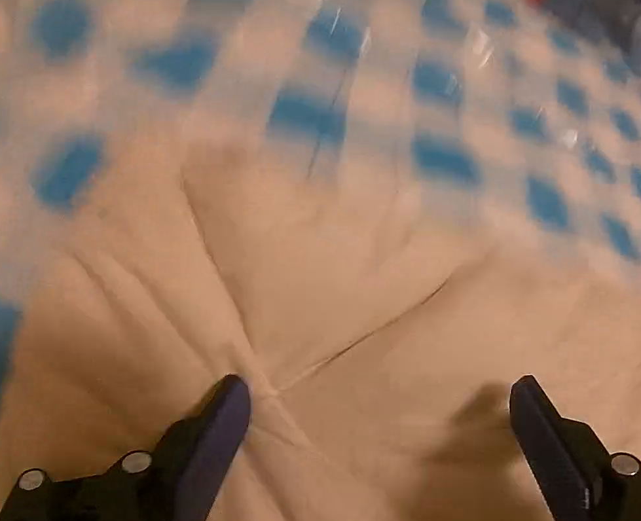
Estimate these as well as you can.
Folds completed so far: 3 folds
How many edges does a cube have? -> A cube has 12 edges.
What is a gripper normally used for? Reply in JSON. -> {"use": "grasping and holding objects"}
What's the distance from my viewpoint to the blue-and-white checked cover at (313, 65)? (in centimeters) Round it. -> 30 centimeters.
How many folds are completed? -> 3 folds have been completed so far.
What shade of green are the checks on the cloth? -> They're blue, not green.
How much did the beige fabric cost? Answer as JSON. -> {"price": null, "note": "can't tell from the photo"}
